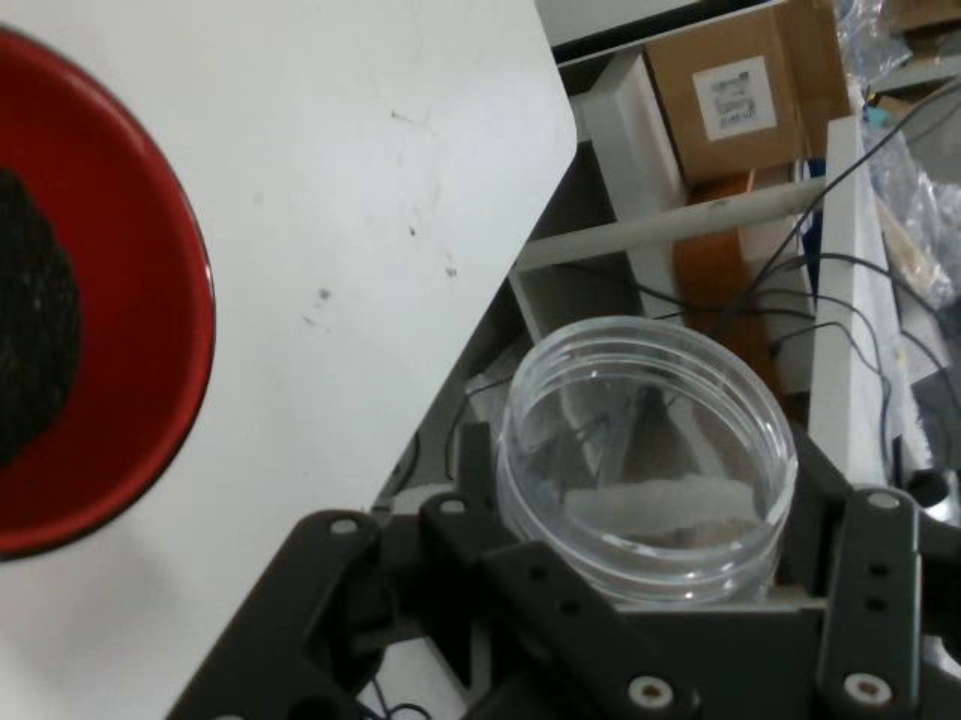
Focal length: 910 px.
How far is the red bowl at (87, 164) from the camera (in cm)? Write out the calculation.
Real span ≈ 13.4 cm
Edges: (107, 93), (107, 521)
Span in the image = 521 - 93 = 428 px
Depth = focal length * real span / span in the image = 910 * 13.4 / 428 = 28.5 cm
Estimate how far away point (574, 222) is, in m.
1.586
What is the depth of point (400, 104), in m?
0.555
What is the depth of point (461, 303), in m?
0.592
